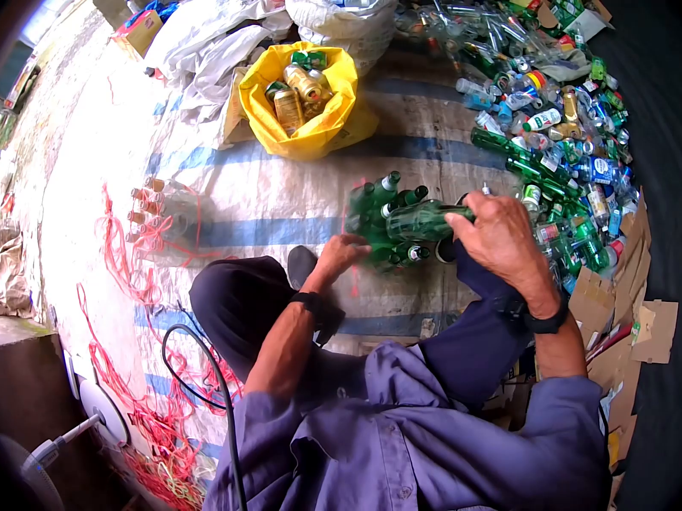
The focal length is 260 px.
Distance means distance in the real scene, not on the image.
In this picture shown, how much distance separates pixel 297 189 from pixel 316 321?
53.3 centimetres

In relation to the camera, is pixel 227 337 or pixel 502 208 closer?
pixel 502 208

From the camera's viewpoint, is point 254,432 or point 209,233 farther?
point 209,233

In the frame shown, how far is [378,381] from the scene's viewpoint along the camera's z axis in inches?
15.37

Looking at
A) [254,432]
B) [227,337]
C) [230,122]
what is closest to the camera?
[254,432]

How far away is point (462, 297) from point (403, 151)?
1.798 feet

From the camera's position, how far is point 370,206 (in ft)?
2.24

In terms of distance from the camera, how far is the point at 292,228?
2.699 ft

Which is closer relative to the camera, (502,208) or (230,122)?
(502,208)

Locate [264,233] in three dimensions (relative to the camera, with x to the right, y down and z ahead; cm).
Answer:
(-24.6, -7.1, 81.7)

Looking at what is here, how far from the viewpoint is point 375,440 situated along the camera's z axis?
23.3 centimetres

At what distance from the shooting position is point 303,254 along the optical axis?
0.77 metres

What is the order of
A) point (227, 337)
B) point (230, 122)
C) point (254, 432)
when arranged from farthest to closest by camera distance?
point (230, 122) > point (227, 337) > point (254, 432)

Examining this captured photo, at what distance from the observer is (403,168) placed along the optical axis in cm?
82.5

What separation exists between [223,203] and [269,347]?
2.109ft

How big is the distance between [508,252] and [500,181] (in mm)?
816

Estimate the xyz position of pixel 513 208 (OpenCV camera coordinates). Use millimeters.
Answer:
(187, -51, 238)

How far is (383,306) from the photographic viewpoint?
2.628 feet

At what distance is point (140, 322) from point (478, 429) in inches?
43.57

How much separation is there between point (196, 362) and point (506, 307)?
94.5 centimetres

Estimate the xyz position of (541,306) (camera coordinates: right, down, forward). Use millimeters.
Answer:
(223, 57, 227)

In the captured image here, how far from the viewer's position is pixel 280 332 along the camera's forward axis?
0.36 m

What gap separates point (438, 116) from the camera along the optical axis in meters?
0.86
